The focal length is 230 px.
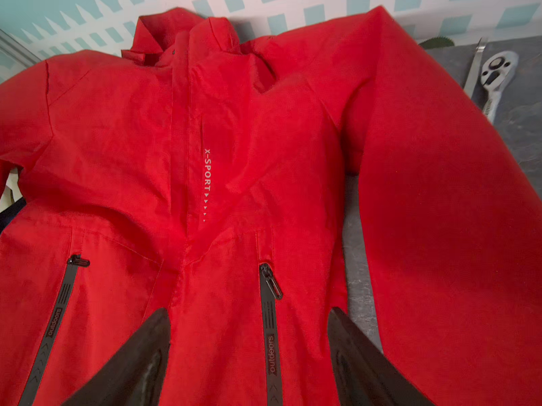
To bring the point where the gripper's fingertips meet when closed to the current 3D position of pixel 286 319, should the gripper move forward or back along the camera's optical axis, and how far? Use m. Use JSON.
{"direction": "forward", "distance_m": 0.140}

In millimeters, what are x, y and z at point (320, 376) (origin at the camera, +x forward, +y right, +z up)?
(223, 45, -152)

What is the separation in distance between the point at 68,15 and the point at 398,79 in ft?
2.103

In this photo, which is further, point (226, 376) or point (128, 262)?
point (128, 262)

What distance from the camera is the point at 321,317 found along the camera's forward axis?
0.234 meters

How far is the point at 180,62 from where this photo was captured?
320mm

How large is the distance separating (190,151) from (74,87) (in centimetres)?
19.0

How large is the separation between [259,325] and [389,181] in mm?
175

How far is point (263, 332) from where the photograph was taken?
0.228 metres

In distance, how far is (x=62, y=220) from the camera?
301 millimetres

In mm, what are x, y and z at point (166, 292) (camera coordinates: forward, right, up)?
(276, -132, -104)

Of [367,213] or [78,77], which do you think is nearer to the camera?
[367,213]

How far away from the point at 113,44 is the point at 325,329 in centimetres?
65.6

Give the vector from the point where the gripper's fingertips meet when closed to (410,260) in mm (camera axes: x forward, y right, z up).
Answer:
(93, 116, 7)

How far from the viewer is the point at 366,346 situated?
0.248 feet

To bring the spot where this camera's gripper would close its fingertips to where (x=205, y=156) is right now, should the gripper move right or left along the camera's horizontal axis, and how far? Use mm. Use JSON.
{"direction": "left", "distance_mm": 82}

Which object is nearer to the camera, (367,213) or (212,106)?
(367,213)

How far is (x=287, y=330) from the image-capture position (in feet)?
0.760

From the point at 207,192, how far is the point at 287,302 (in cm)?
16.7

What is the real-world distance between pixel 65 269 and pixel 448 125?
46.2cm

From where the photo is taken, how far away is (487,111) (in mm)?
258

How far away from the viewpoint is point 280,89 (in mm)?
267

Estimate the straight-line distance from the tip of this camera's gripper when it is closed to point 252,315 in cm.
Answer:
15.1

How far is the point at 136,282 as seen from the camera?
278mm

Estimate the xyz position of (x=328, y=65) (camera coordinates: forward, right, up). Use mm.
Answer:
(233, 57, 130)
